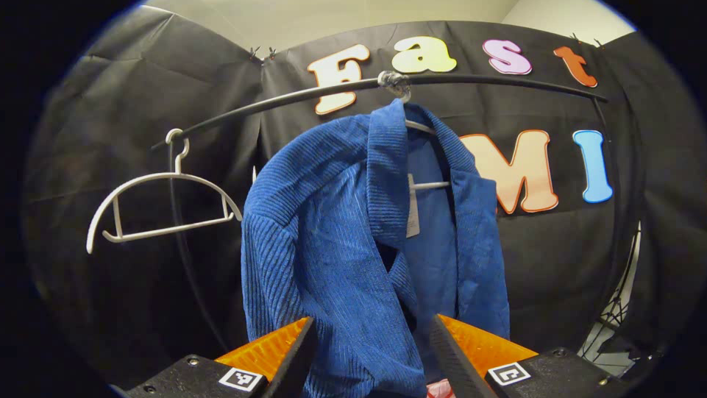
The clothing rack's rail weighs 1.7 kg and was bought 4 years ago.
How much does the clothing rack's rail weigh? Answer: The rail weighs 1.7 kg.
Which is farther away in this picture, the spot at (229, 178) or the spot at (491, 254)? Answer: the spot at (229, 178)
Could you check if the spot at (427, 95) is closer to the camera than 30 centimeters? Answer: no
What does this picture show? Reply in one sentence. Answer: A wrist or gripper camera view shows a garment on a rack in front of a black backdrop decorated with colourful letters, with an empty white hanger to the left.
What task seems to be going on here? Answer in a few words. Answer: Handling clothes on a rack
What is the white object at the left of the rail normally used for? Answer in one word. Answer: Hanging
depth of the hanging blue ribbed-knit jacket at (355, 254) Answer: 18 centimeters
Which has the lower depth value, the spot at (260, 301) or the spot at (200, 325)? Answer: the spot at (260, 301)
